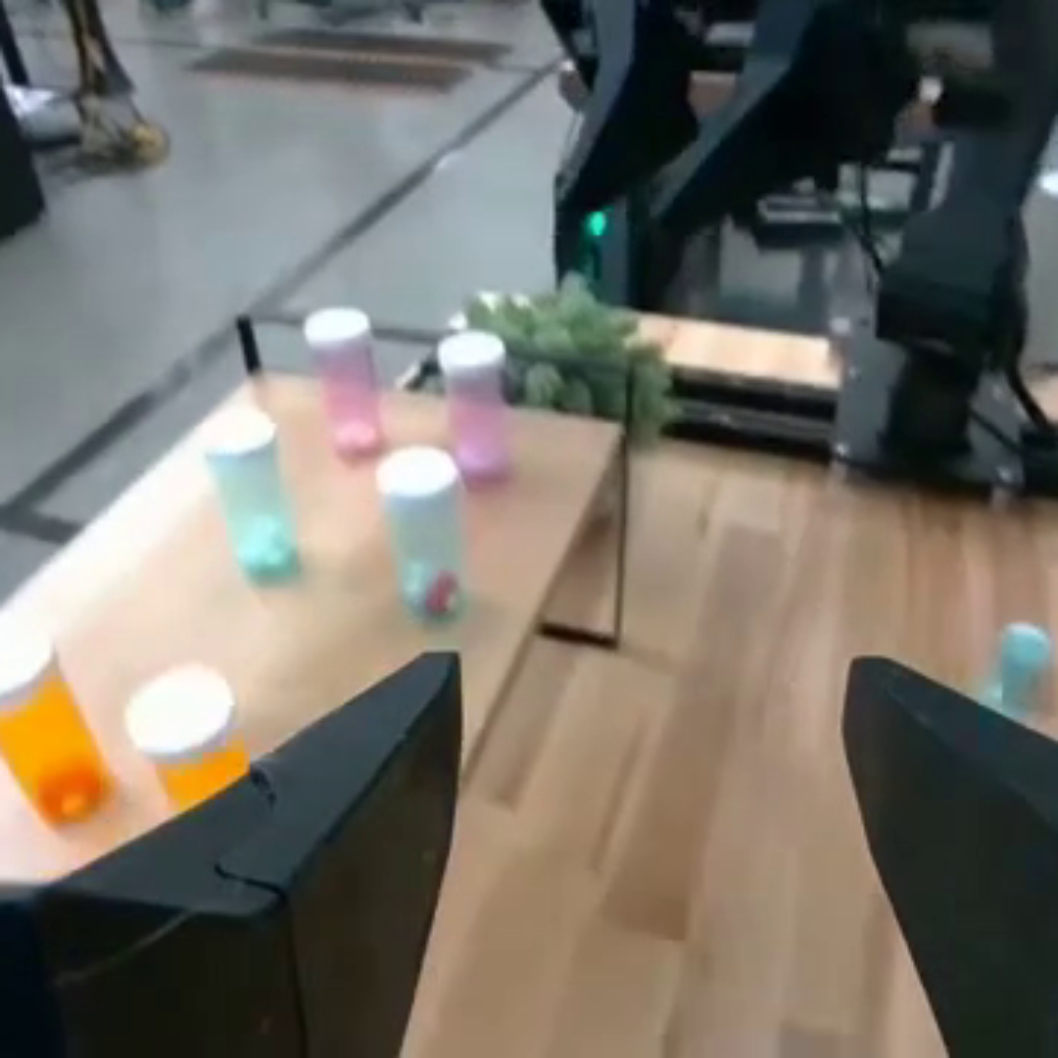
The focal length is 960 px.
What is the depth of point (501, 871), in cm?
43.1
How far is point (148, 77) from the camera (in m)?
4.27
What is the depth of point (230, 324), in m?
2.57
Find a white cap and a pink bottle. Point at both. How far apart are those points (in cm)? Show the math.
White cap: pixel (177, 718), depth ≈ 24.0 cm
Pink bottle: pixel (339, 339), depth ≈ 39.9 cm
Difference in the image plane ≈ 12.9 cm
Depth difference = 39.9 − 24.0 = 15.9 cm
Distance = √(difference in the image plane² + depth difference²) = √(12.9² + 15.9²) = 20.5 cm
